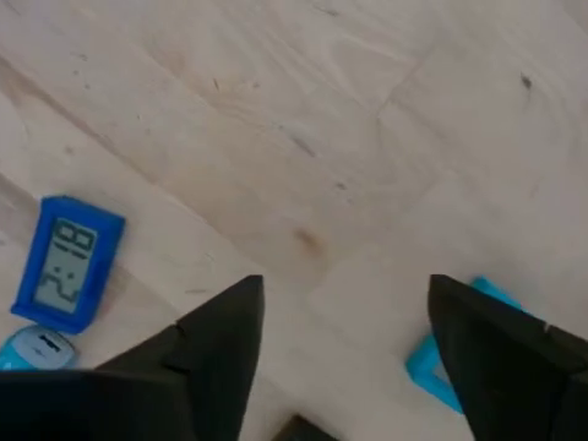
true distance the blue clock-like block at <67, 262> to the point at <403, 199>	171 mm
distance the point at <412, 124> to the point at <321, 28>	64 mm
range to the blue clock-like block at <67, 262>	200 mm
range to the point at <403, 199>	201 mm
